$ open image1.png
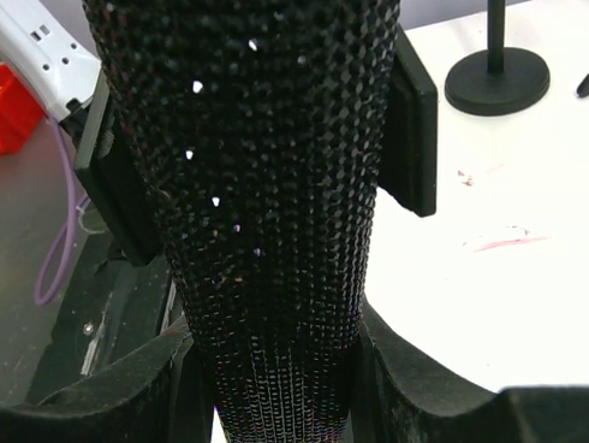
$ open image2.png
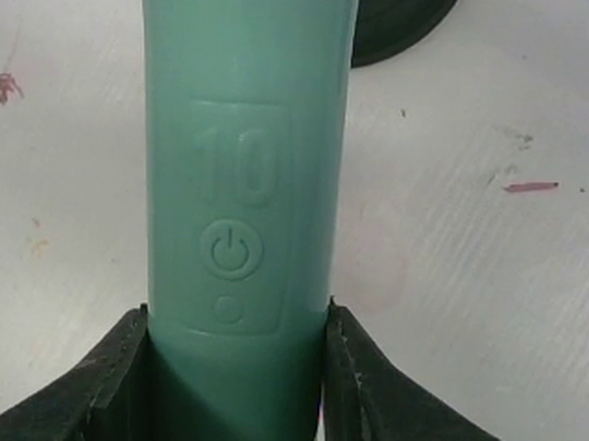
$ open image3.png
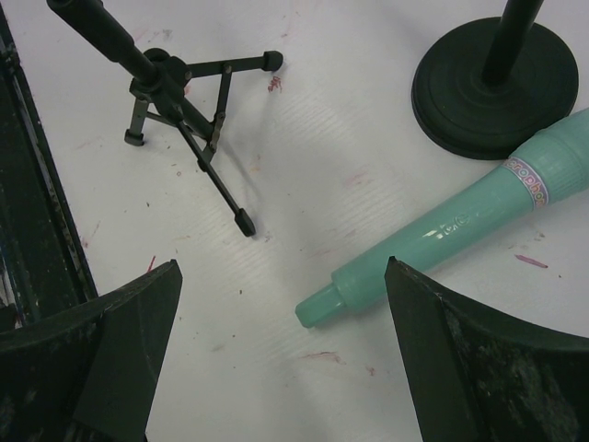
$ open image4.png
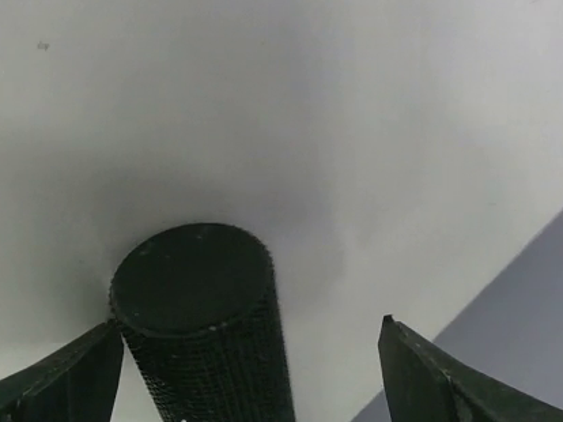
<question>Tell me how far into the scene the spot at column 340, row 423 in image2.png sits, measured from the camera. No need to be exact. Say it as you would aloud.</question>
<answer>One hundred one millimetres.</answer>
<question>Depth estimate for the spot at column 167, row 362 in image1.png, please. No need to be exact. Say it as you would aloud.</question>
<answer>Ninety millimetres.</answer>
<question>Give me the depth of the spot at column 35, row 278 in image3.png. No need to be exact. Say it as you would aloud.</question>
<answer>Three hundred forty-three millimetres.</answer>
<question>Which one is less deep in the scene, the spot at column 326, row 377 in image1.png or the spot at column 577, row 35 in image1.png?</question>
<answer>The spot at column 326, row 377 in image1.png.</answer>
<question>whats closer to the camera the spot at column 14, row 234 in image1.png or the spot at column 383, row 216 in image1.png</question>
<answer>The spot at column 383, row 216 in image1.png.</answer>
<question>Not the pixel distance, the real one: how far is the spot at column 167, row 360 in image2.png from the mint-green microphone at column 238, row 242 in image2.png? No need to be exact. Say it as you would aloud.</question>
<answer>Twenty-six millimetres.</answer>
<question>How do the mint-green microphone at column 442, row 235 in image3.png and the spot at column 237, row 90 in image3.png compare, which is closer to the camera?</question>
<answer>The mint-green microphone at column 442, row 235 in image3.png.</answer>
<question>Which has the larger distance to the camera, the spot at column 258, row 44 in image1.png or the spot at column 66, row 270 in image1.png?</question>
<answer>The spot at column 66, row 270 in image1.png.</answer>
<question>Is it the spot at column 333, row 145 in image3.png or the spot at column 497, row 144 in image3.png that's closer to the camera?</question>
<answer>The spot at column 497, row 144 in image3.png.</answer>
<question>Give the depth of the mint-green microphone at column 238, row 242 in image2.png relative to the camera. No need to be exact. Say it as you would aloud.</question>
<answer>One hundred twelve millimetres.</answer>
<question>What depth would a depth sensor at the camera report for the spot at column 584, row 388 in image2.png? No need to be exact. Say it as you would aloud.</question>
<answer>Two hundred sixty-eight millimetres.</answer>
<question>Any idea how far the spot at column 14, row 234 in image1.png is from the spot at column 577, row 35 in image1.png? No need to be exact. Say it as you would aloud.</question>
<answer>Seven hundred forty-one millimetres.</answer>
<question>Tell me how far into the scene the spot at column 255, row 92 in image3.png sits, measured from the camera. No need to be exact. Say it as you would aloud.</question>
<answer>Three hundred twenty-four millimetres.</answer>
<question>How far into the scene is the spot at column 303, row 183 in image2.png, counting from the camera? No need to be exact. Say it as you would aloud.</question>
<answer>One hundred twelve millimetres.</answer>
